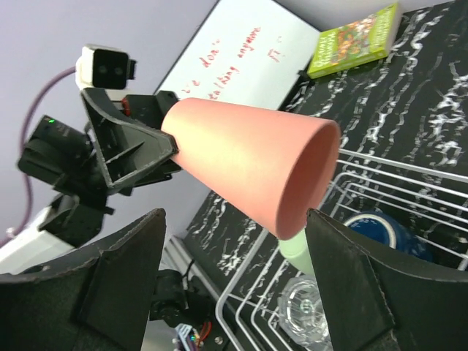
range to the blue cup from gripper tips (inches): 9.4
fingertips to the rack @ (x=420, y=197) (inches): 14.7
